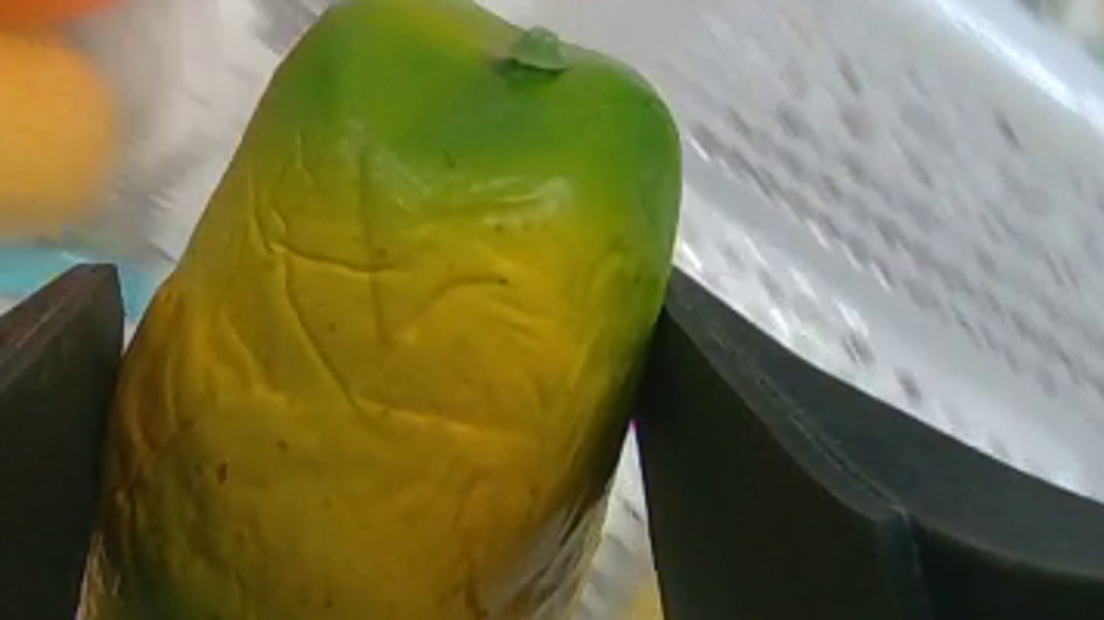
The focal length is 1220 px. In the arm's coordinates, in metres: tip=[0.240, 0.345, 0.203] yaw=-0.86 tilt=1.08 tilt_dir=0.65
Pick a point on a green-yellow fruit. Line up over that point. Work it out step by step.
Green-yellow fruit: pixel (386, 404)
Spot straight below the gripper: (374, 294)
Gap right in the picture ≈ -0.002 m
Gap up in the picture ≈ -0.013 m
Picture right, in the arm's axes = (cos(yaw), sin(yaw)) = (cos(-0.86), sin(-0.86)) = (0.652, -0.758)
Picture up, in the arm's axes = (-sin(yaw), cos(yaw)) = (0.758, 0.652)
Move = gap right × picture right + gap up × picture up = -0.002 × (0.652, -0.758) + (-0.013) × (0.758, 0.652) = (-0.011, -0.007) m
Target = tip + move = (0.240, 0.345) + (-0.011, -0.007) = (0.229, 0.338) m
Length of the move = √((-0.011)² + (-0.007)²) = 0.013 m
Lined up to begin with (within 0.02 m)? 0.013 < 0.02, so yes
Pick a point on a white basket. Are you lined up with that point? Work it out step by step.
White basket: pixel (851, 125)
Spot straight below the gripper: (374, 294)
Gap right in the picture ≈ 0.127 m
Gap up in the picture ≈ 0.052 m
Picture right, in the arm's axes = (cos(yaw), sin(yaw)) = (cos(-0.86), sin(-0.86)) = (0.652, -0.758)
Picture up, in the arm's axes = (-sin(yaw), cos(yaw)) = (0.758, 0.652)
Move = gap right × picture right + gap up × picture up = 0.127 × (0.652, -0.758) + 0.052 × (0.758, 0.652) = (0.122, -0.062) m
Target = tip + move = (0.240, 0.345) + (0.122, -0.062) = (0.362, 0.283) m
Length of the move = √(0.122² + (-0.062)²) = 0.137 m
Lined up (within 0.02 m)? 0.137 ≥ 0.02, so no
